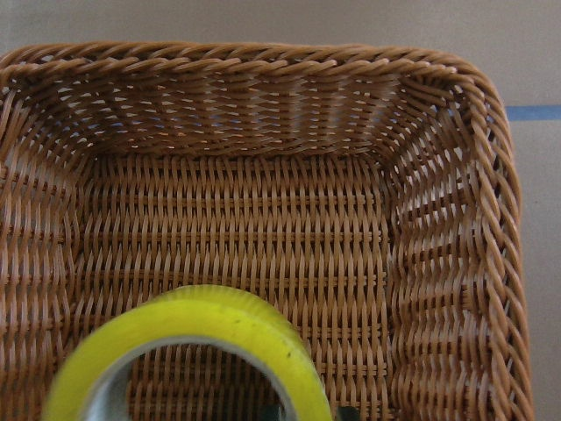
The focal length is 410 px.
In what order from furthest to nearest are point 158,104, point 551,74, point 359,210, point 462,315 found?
point 551,74 > point 359,210 > point 158,104 > point 462,315

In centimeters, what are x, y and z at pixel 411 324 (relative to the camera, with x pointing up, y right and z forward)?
(-5.7, 6.7, 20.9)

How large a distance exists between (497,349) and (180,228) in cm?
16.4

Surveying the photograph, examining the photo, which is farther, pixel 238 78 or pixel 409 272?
pixel 409 272

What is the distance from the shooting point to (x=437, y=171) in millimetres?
201

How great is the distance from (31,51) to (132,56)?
0.047 metres

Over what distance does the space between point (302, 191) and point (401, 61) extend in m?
0.086

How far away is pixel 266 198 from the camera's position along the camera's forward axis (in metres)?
0.233

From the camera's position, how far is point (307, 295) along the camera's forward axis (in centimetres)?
22.4

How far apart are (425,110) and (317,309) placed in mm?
116

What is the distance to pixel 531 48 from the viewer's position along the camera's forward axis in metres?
0.266

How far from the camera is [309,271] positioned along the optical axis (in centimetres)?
22.5

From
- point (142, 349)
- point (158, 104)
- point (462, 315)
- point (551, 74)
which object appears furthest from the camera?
point (551, 74)

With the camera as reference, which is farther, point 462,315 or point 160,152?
point 160,152

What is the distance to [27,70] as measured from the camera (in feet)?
0.609

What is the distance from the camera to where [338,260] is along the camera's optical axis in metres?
0.227

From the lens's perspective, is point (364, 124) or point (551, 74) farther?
point (551, 74)

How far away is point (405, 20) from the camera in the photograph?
27.0 centimetres

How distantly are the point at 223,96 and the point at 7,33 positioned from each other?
0.176 meters

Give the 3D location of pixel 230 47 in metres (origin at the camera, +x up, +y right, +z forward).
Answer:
(0.073, -0.022, 0.181)

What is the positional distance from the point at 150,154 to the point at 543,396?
10.08 inches

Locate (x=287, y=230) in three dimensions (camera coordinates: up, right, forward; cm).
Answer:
(-1.0, 0.4, 22.9)

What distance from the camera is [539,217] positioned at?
241mm
